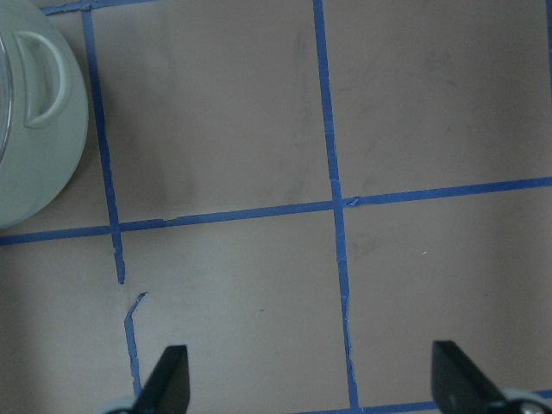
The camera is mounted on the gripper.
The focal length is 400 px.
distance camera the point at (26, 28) 32.3 centimetres.
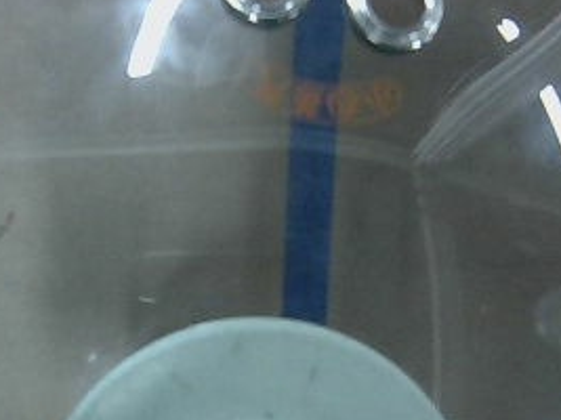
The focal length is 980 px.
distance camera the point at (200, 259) 21.6 centimetres.
